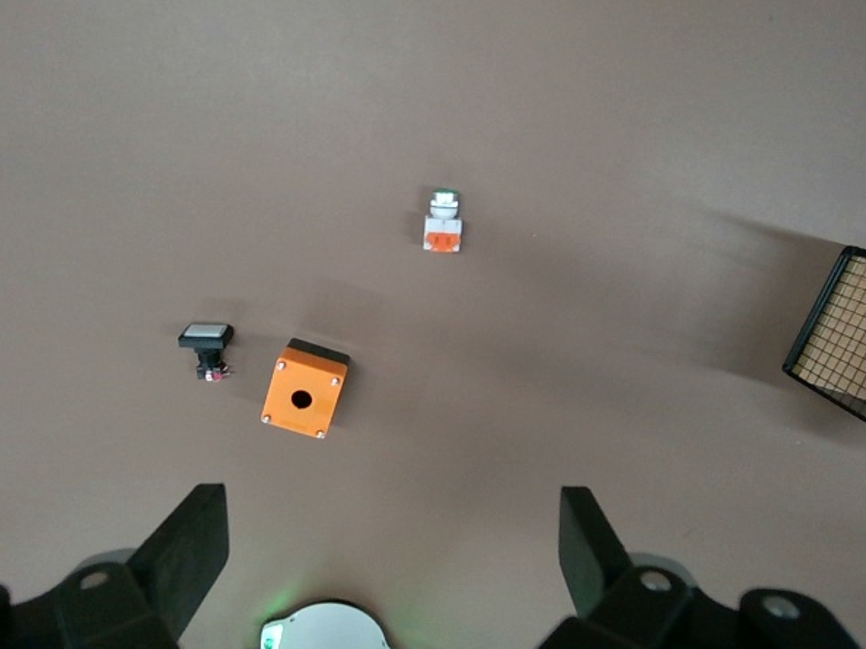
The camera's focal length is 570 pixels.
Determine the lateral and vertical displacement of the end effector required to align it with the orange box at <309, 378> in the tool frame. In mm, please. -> Left: 114 millimetres, down: 51 millimetres.
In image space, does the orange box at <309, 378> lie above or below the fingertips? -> Above.
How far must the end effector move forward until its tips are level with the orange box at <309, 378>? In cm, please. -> 42.2 centimetres.
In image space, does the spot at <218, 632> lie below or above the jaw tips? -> Below.
